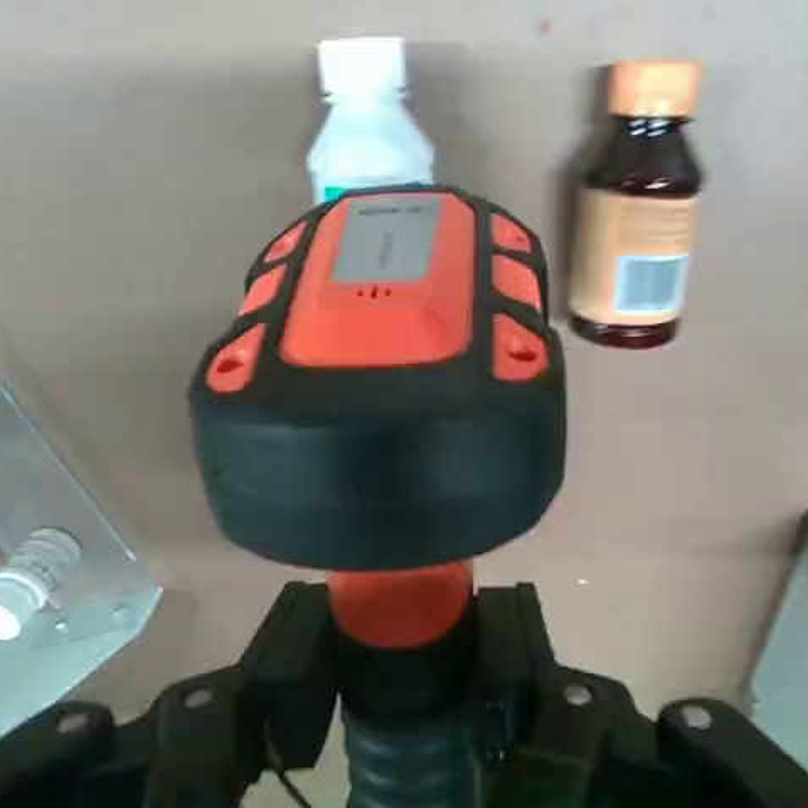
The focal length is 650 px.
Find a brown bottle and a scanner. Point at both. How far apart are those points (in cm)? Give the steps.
Brown bottle: at (638, 211), depth: about 22.4 cm
Scanner: at (381, 386), depth: about 8.5 cm
Offset across the image: about 9.9 cm
Depth offset = 22.4 - 8.5 = 13.9 cm
Total distance = sqrt(offset across the image^2 + depth offset^2) = sqrt(9.9^2 + 13.9^2) = 17.1 cm
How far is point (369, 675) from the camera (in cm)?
11.8
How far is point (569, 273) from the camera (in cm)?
27.0
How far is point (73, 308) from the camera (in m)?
0.296
